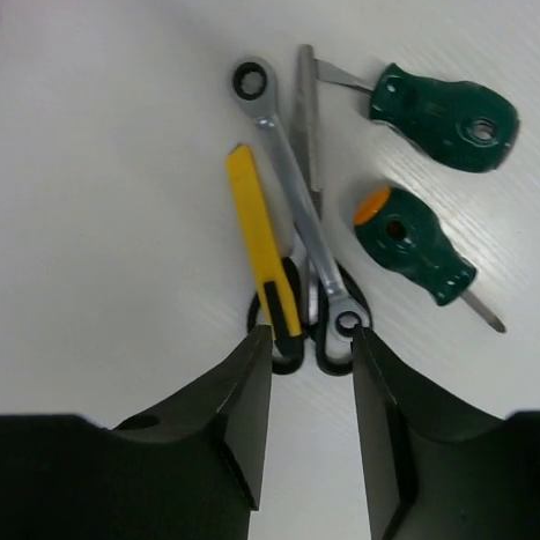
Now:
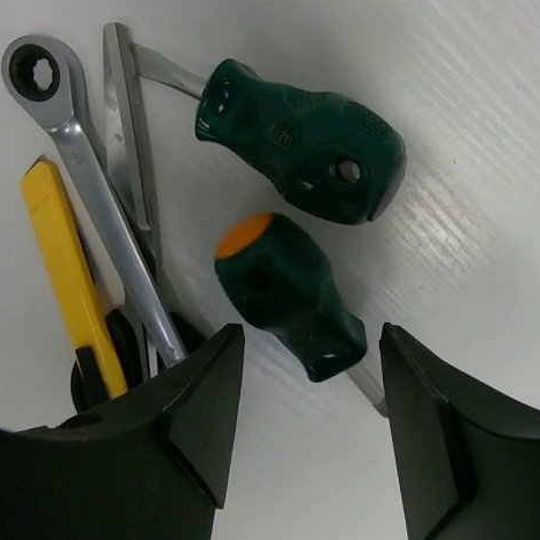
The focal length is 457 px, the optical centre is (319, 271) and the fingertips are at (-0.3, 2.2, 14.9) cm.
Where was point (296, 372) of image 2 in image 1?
[424, 302]
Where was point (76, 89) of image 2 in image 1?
[276, 92]
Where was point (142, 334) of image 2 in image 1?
[306, 277]
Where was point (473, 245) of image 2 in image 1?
out of view
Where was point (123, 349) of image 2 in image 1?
[294, 286]
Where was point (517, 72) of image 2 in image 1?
out of view
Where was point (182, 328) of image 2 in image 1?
[340, 269]
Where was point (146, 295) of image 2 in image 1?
[316, 242]
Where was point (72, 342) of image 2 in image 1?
[257, 278]
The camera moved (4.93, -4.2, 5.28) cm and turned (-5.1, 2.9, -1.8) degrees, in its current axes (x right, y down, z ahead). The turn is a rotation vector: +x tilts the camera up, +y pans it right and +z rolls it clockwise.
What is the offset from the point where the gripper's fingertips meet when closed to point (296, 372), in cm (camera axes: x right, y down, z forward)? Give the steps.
Same point in image 1: (424, 302)
Lens distortion: small
With the camera's turn undone = (424, 302) rotated by (5.1, -2.9, 1.8) degrees = (399, 264)
Disparity in y = 264 - 372 = -108 px
Pixels from centre = 264 - 271 = -7 px
Depth = (focal length × move down - pixels from centre × move ahead) / disparity = (457 × (-4.2) - (-7) × 5.28) / (-108) = (-1919.4 - (-36.96)) / (-108) = -1882.44 / (-108) = 17.4 cm
Right of the camera = (x - centre x) × depth / focal length = (296 - 319) × 17.4 / 457 = -0.9 cm
Down from the camera = (y - centre y) × depth / focal length = (372 - 271) × 17.4 / 457 = 3.8 cm
From the fingertips = (right, down, depth) - fingertips = (-0.9, 3.8, 17.4) - (-0.3, 2.2, 14.9) = (-0.6, 1.6, 2.5) cm
If I closed now, would that point be between the fingertips? no
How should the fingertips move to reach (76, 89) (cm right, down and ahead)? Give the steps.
Same point in image 1: (276, 92)
Lens distortion: small
With the camera's turn undone = (276, 92) rotated by (5.1, -2.9, 1.8) degrees = (257, 40)
Disparity in x = 257 - 76 = 181 px
Pixels from centre = 257 - 319 = -62 px
Depth = (focal length × move right - pixels from centre × move ahead) / disparity = (457 × 4.93 - (-62) × 5.28) / 181 = (2253.01 - (-327.36)) / 181 = 2580.37 / 181 = 14.3 cm
Right of the camera = (x - centre x) × depth / focal length = (76 - 319) × 14.3 / 457 = -7.6 cm
Down from the camera = (y - centre y) × depth / focal length = (89 - 271) × 14.3 / 457 = -5.7 cm
From the fingertips = (right, down, depth) - fingertips = (-7.6, -5.7, 14.3) - (-0.3, 2.2, 14.9) = (-7.3, -7.9, -0.6) cm
If I closed now, would that point be between the fingertips? no
